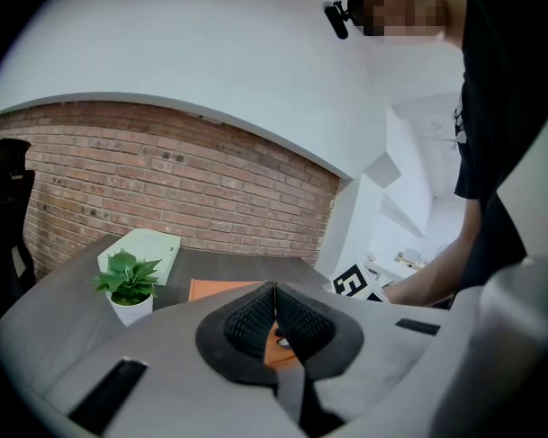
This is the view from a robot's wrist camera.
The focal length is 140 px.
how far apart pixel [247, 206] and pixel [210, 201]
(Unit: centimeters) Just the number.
20.4
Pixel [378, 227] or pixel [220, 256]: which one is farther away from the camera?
pixel [378, 227]
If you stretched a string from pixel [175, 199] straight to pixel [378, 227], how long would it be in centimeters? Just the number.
198.6
